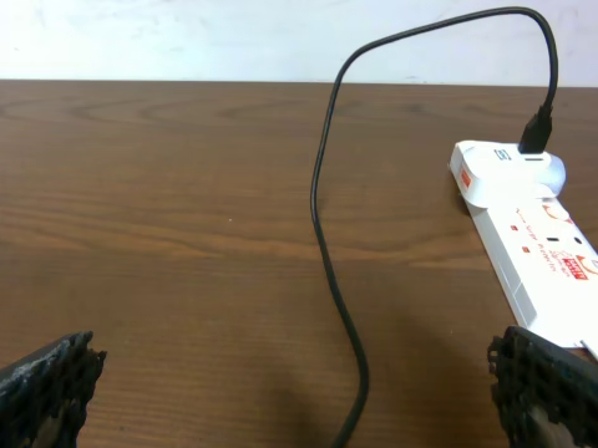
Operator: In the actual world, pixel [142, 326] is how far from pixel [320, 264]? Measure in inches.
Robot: about 5.1 inches
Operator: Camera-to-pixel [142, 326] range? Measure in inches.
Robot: about 10.1 inches
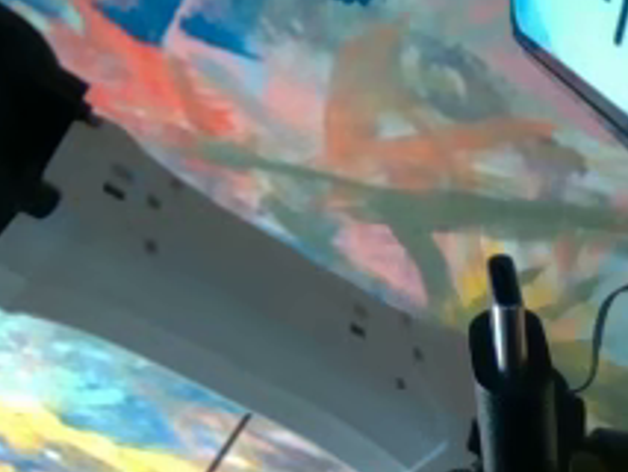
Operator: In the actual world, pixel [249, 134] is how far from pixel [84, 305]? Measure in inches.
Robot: about 31.4 inches
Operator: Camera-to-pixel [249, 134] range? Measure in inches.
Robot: about 45.4 inches
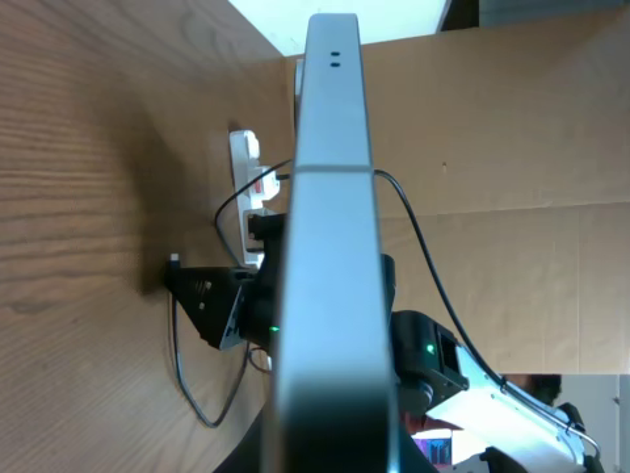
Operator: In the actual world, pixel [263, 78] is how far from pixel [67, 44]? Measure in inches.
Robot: about 21.7 inches
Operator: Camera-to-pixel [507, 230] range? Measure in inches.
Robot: about 38.6 inches
